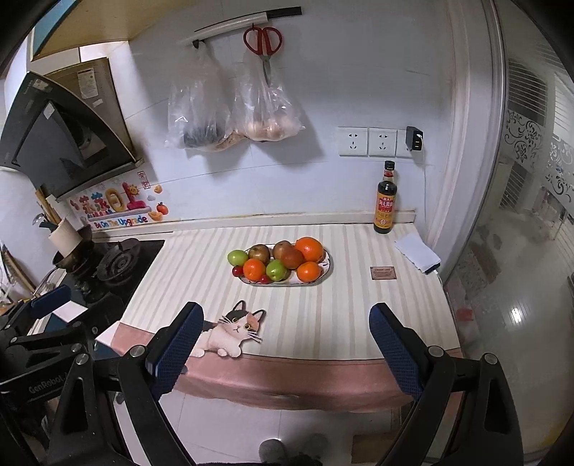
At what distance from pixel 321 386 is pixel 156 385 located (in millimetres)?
428

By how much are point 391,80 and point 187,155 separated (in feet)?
2.219

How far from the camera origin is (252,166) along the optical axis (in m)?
0.676

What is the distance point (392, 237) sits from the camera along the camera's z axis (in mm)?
686

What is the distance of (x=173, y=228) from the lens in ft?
2.889

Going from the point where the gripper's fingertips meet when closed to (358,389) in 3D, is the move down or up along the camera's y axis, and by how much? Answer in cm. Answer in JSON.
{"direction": "down", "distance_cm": 26.7}

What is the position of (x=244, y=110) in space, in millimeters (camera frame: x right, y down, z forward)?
(-101, -326, 469)

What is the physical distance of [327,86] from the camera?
1.564 feet

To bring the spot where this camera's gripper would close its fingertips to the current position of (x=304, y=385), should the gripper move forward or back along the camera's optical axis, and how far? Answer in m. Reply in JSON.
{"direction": "forward", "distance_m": 0.269}

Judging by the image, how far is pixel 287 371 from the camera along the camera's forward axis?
1.400 ft

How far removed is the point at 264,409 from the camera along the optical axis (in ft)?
3.091

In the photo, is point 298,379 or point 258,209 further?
point 258,209

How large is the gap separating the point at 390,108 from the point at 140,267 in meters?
1.022

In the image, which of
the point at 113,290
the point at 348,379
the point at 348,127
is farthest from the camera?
the point at 113,290

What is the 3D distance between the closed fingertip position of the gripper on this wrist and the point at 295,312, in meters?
0.434

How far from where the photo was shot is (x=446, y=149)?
1.721 feet

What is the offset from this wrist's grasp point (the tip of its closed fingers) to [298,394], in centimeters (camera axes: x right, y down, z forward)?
(2.7, 28.1, 25.9)

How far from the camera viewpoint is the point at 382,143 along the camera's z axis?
22.10 inches

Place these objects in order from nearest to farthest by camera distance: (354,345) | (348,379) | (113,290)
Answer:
(348,379)
(354,345)
(113,290)

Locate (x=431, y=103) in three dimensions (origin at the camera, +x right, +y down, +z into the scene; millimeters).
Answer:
(422, -407, 441)

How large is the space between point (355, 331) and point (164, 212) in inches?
33.28

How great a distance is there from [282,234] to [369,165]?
0.374 meters

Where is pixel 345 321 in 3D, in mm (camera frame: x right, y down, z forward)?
(145, 188, 499)

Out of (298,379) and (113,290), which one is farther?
(113,290)

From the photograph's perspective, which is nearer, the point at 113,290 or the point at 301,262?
the point at 301,262

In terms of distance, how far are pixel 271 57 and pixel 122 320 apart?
906 mm

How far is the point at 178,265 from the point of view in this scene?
0.725m
